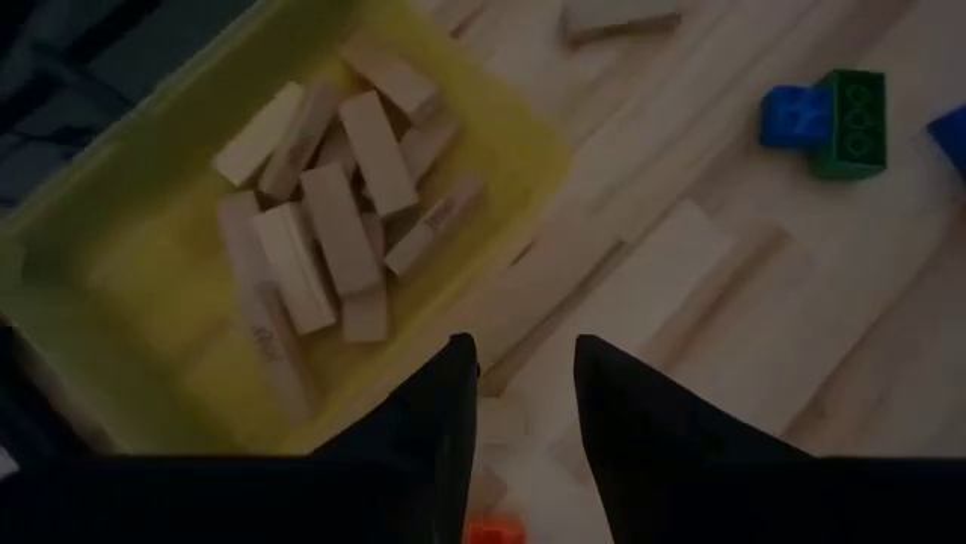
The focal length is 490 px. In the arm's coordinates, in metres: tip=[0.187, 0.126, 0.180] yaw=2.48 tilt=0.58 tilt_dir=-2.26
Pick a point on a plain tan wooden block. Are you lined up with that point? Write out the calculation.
Plain tan wooden block: at (390, 186)
Going straight down, the gripper lands at: (501, 382)
Gap right in the picture: about -0.063 m
Gap up in the picture: about 0.108 m
Picture right, in the arm's axes = (cos(yaw), sin(yaw)) = (cos(2.48), sin(2.48)) = (-0.789, 0.614)
Picture up, in the arm's axes = (-sin(yaw), cos(yaw)) = (-0.614, -0.789)
Move = gap right * picture right + gap up * picture up = -0.063 * (-0.789, 0.614) + 0.108 * (-0.614, -0.789) = (-0.017, -0.124) m
Goal = tip + move = (0.187, 0.126) + (-0.017, -0.124) = (0.170, 0.002) m
Distance to move = sqrt((-0.017)^2 + (-0.124)^2) = 0.125 m
Lined up (within 0.02 m)? 0.125 >= 0.02, so no
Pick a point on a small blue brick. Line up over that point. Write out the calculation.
Small blue brick: at (796, 106)
Going straight down, the gripper lands at: (501, 382)
Gap right in the picture: about 0.184 m
Gap up in the picture: about 0.165 m
Picture right, in the arm's axes = (cos(yaw), sin(yaw)) = (cos(2.48), sin(2.48)) = (-0.789, 0.614)
Picture up, in the arm's axes = (-sin(yaw), cos(yaw)) = (-0.614, -0.789)
Move = gap right * picture right + gap up * picture up = 0.184 * (-0.789, 0.614) + 0.165 * (-0.614, -0.789) = (-0.246, -0.017) m
Goal = tip + move = (0.187, 0.126) + (-0.246, -0.017) = (-0.059, 0.109) m
Distance to move = sqrt((-0.246)^2 + (-0.017)^2) = 0.247 m
Lined up before the move (within 0.02 m)? 0.247 >= 0.02, so no
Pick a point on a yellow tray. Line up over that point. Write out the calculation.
Yellow tray: at (115, 278)
Going straight down, the gripper lands at: (501, 382)
Gap right in the picture: about -0.238 m
Gap up in the picture: about 0.063 m
Picture right, in the arm's axes = (cos(yaw), sin(yaw)) = (cos(2.48), sin(2.48)) = (-0.789, 0.614)
Picture up, in the arm's axes = (-sin(yaw), cos(yaw)) = (-0.614, -0.789)
Move = gap right * picture right + gap up * picture up = -0.238 * (-0.789, 0.614) + 0.063 * (-0.614, -0.789) = (0.149, -0.196) m
Goal = tip + move = (0.187, 0.126) + (0.149, -0.196) = (0.336, -0.070) m
Distance to move = sqrt(0.149^2 + (-0.196)^2) = 0.246 m
Lined up before the move (within 0.02 m)? 0.246 >= 0.02, so no
